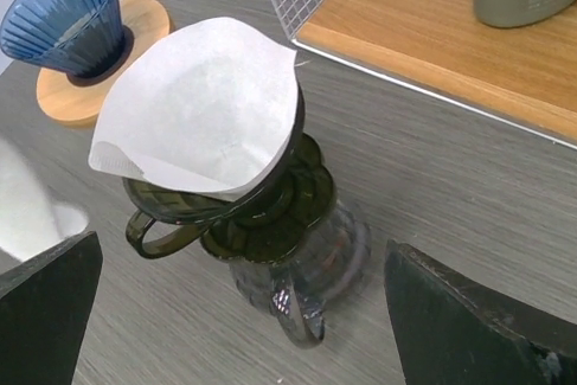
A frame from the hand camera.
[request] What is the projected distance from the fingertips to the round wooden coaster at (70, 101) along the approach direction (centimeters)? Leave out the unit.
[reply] 20
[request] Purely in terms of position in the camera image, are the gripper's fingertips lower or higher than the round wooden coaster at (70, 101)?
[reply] lower
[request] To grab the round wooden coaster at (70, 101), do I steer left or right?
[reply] left
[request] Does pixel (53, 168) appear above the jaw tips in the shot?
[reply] yes
